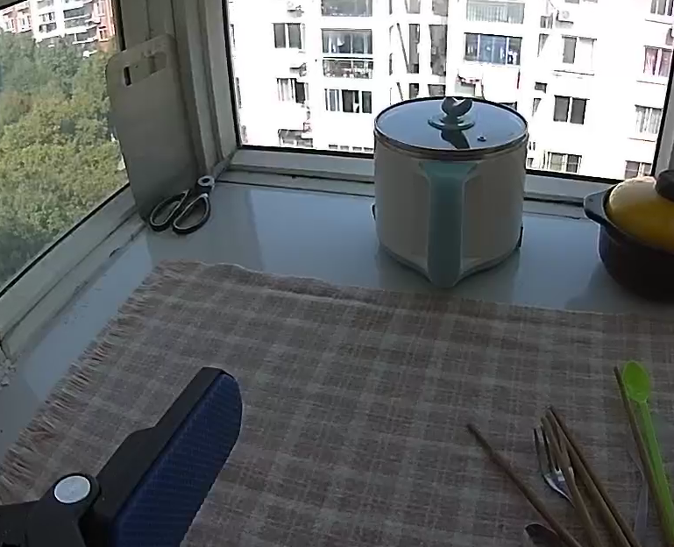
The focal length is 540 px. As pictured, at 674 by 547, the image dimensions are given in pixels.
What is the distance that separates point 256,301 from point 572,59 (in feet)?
1.600

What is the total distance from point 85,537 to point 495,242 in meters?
0.538

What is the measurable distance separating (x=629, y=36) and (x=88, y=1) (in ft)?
2.320

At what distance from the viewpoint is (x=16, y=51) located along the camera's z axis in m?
0.517

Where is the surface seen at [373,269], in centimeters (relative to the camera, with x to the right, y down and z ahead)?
(4.1, -0.5, 60.8)

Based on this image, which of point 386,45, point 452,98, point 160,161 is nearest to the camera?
point 452,98

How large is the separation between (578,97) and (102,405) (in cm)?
66.4

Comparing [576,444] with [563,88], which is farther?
[563,88]

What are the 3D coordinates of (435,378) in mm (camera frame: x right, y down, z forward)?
(84, 93, 465)

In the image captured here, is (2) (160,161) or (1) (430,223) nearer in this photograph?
(1) (430,223)

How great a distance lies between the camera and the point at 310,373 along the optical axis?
0.484 meters

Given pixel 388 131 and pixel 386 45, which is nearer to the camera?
pixel 388 131

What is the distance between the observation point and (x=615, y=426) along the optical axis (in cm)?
39.1

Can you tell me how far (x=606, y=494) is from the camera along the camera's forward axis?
13.24 inches

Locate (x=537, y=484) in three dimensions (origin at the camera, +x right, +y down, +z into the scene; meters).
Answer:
(0.142, 0.162, 0.363)

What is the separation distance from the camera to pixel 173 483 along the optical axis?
0.297ft

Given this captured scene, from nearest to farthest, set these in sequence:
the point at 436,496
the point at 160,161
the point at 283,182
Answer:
the point at 436,496
the point at 160,161
the point at 283,182

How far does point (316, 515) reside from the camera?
368 millimetres

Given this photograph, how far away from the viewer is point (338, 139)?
2.604ft

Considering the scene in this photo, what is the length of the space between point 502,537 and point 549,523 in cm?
3.5

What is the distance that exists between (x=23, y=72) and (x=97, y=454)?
43.3 centimetres

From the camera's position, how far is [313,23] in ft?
2.283

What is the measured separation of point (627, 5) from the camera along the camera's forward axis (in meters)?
0.532
